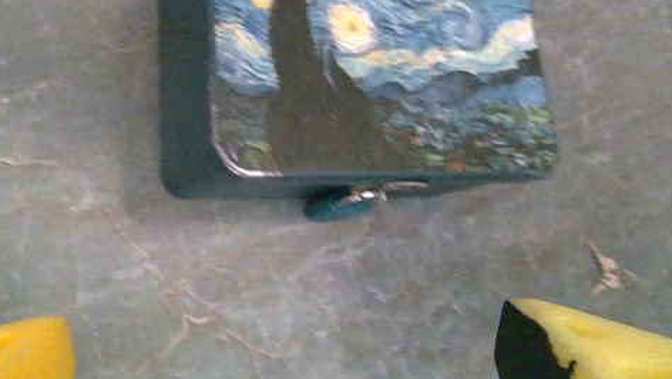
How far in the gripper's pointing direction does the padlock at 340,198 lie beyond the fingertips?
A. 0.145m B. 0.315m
A.

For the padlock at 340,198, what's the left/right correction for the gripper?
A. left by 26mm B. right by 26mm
B.

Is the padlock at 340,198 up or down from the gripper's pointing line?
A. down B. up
A.

